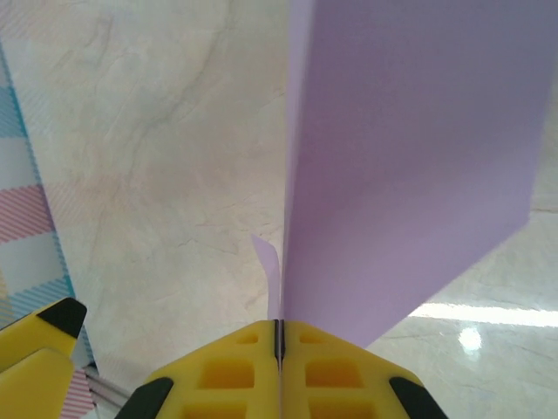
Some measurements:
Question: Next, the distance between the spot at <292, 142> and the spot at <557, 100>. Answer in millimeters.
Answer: ~144 mm

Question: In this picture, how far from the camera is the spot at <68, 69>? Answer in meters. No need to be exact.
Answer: ~0.42 m

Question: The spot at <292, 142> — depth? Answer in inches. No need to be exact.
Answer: ~9 in

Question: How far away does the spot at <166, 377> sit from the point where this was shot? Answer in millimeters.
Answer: ~63 mm

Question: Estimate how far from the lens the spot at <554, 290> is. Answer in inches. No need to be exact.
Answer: ~6 in

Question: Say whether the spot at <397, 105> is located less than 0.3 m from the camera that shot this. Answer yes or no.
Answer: yes

